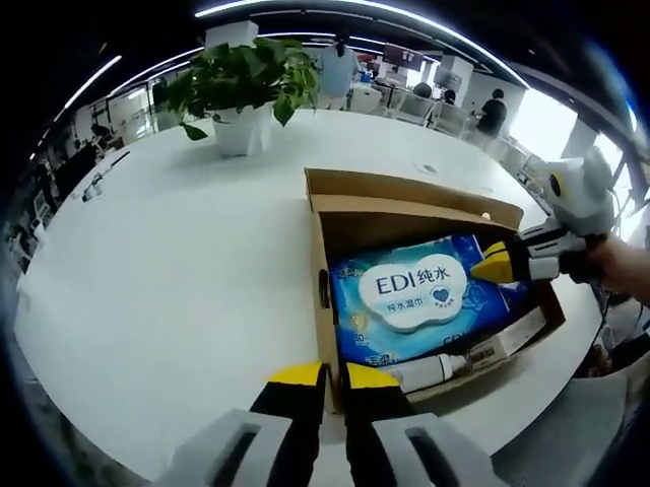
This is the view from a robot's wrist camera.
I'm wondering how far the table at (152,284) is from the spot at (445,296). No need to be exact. About 0.35m
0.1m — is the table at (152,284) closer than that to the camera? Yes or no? No
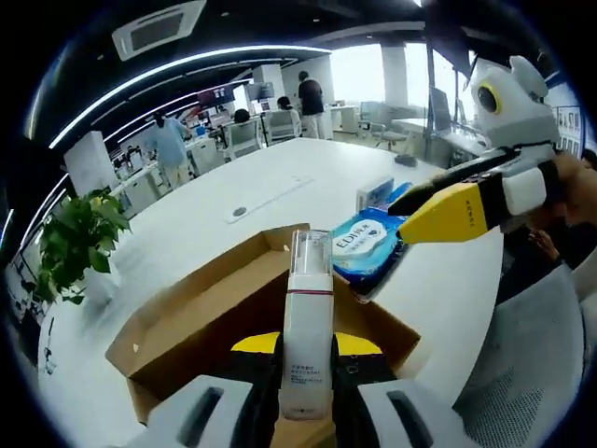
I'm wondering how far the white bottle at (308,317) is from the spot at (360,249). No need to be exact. About 0.20m
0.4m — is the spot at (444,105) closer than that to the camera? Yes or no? No
